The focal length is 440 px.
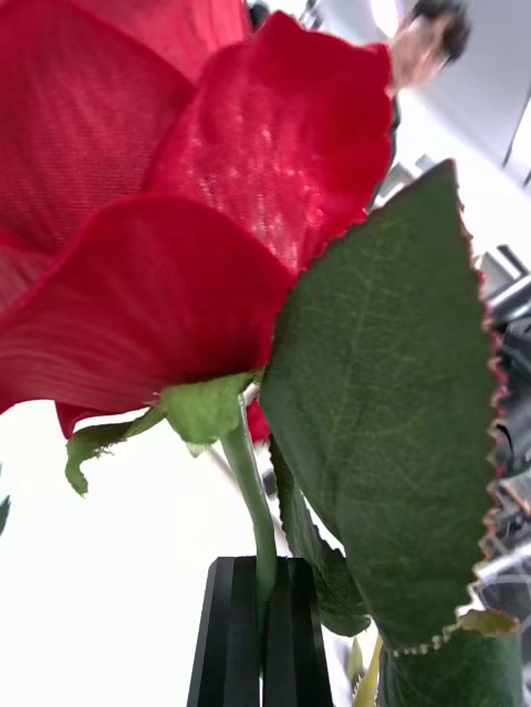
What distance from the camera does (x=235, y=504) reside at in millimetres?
594

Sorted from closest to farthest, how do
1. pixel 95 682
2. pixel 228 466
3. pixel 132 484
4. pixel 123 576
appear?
1. pixel 95 682
2. pixel 123 576
3. pixel 132 484
4. pixel 228 466

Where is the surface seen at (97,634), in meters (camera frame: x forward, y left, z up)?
(0.353, 0.136, -0.232)

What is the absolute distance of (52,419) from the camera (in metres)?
0.47

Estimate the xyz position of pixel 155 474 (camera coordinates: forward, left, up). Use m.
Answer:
(0.524, 0.130, -0.146)

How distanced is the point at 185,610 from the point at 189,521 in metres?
0.10

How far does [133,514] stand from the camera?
1.513ft

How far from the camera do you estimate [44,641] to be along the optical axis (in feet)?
1.06

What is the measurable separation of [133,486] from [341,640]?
340mm

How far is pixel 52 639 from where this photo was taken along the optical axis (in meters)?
0.33

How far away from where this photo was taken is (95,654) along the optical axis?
0.34 m

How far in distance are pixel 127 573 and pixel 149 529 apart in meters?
0.06

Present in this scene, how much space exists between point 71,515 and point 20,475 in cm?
6.0

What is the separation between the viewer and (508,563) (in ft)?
8.78

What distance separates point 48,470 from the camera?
0.42 metres

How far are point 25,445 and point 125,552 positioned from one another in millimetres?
144

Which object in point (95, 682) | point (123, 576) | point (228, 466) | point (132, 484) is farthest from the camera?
point (228, 466)

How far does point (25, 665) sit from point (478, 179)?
13.417ft

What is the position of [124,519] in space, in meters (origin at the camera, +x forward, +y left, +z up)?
(0.449, 0.144, -0.173)

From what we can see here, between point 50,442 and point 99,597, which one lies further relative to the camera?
point 50,442

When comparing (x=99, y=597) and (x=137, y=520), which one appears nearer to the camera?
(x=99, y=597)

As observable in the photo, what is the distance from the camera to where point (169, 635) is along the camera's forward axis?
1.302 feet
